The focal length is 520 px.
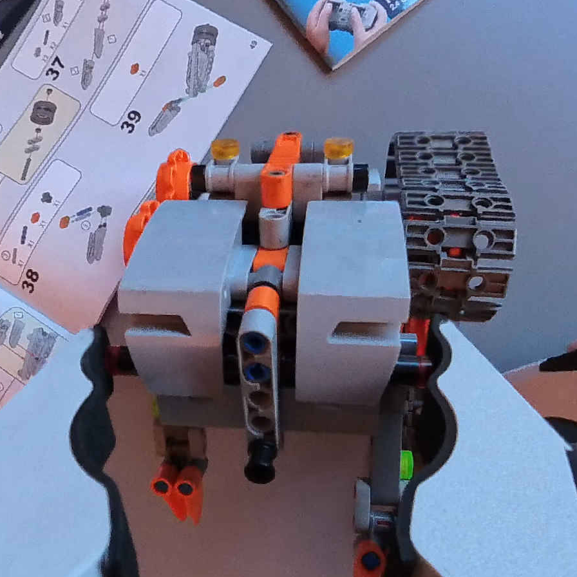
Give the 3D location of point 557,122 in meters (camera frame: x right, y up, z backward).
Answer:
(0.132, 0.077, -0.277)

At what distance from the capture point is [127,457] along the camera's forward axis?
0.26 meters

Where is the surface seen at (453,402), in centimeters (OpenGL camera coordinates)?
(3.1, -2.3, -9.8)

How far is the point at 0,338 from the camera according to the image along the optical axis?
0.26 m

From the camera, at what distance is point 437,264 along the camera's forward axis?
180 mm

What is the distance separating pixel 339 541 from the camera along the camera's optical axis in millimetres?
243

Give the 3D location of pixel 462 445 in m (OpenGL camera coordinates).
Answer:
(0.030, -0.028, -0.087)

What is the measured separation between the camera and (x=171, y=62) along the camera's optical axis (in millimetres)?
296

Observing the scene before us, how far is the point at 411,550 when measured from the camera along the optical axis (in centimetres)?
6.7

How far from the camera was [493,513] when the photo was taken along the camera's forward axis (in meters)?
0.07

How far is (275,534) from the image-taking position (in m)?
0.24

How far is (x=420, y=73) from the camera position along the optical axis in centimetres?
28.7
